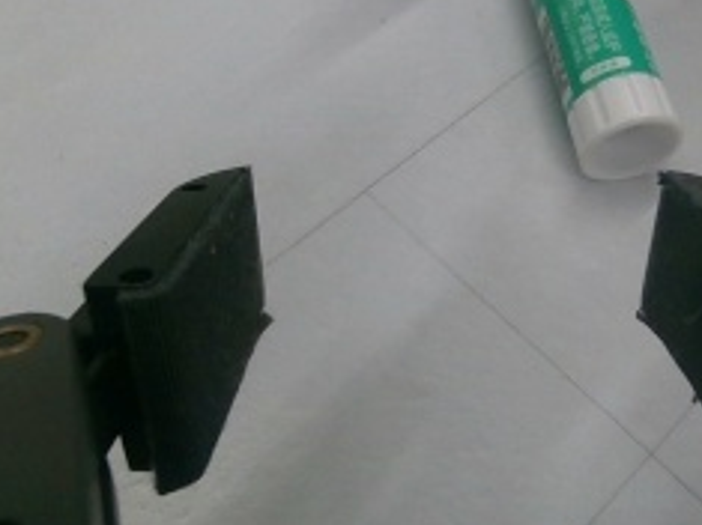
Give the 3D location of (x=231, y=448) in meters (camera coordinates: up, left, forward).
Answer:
(-0.040, 0.025, 0.142)

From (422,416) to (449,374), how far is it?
0.011 m

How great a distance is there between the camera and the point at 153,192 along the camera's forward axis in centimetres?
17.5

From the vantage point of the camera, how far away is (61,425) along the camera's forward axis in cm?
6.7

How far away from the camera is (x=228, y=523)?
135 millimetres

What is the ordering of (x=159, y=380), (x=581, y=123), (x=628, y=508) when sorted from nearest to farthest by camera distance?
(x=159, y=380), (x=628, y=508), (x=581, y=123)

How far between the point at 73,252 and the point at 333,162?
6.9cm

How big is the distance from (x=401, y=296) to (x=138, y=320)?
0.085m

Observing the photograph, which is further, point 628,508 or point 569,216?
point 569,216

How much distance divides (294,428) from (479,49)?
0.398ft

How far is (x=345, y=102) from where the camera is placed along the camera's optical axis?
18.5 cm

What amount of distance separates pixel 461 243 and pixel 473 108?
0.143ft

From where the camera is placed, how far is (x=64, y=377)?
0.242 feet

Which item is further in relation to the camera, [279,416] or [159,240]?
[279,416]

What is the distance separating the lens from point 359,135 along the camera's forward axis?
0.179 meters

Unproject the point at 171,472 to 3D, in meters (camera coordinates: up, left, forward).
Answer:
(-0.028, 0.023, 0.087)

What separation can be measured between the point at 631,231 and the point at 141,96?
139 mm

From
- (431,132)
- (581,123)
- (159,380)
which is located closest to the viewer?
(159,380)

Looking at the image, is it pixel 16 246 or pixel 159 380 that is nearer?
pixel 159 380

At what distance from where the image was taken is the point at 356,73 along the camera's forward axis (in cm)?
19.0

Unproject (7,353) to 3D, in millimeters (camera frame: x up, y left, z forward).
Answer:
(-11, 39, 78)

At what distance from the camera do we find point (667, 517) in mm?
127

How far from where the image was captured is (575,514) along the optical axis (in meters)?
0.129
